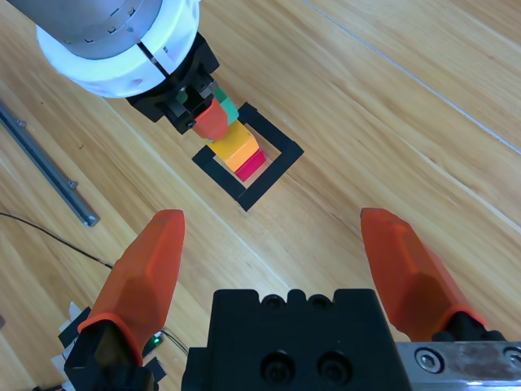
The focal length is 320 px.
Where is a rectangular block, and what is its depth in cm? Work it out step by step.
Location: (238, 146)
Endpoints: (220, 158), (249, 132)
Apparent size = sqrt((249 - 220)**2 + (158 - 132)**2) = 39 px
True size ~ 3.8 cm
Distance from the camera = focal length * true size / apparent size = 320 * 3.8 / 39 = 31.2 cm
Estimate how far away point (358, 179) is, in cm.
37.3
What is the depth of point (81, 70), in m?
0.166
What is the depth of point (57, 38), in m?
0.153
